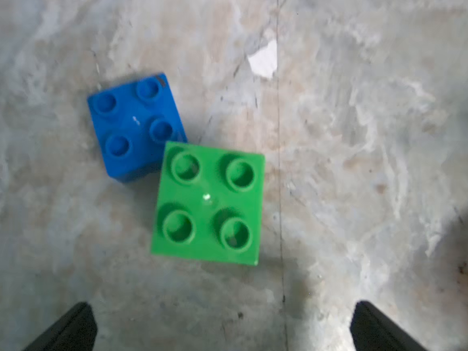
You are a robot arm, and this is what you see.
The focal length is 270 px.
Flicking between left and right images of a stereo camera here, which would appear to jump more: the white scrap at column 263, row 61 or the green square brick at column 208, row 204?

the green square brick

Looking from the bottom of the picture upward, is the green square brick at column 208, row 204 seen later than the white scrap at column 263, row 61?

no

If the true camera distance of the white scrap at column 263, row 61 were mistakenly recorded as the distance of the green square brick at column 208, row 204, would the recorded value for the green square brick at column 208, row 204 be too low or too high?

too high

